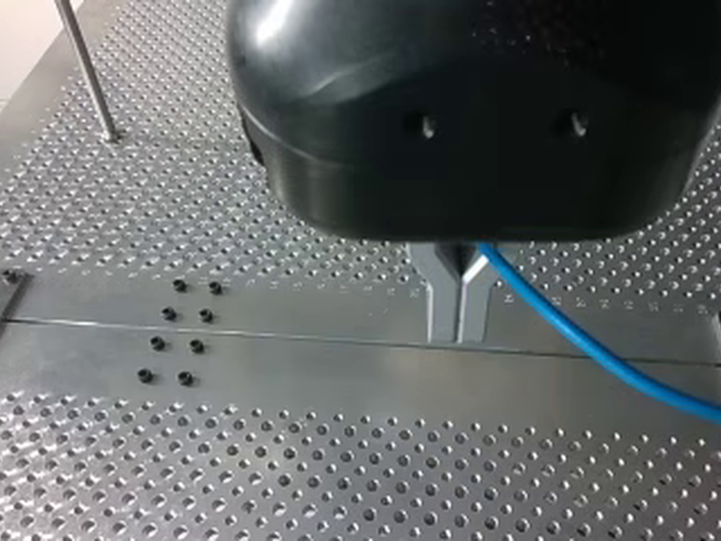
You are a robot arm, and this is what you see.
- the spot at pixel [357, 488] distance to camera: 46.1 centimetres
- the spot at pixel [170, 217] z-depth: 64.5 centimetres
- distance from camera to the spot at pixel [622, 474]: 45.8 centimetres
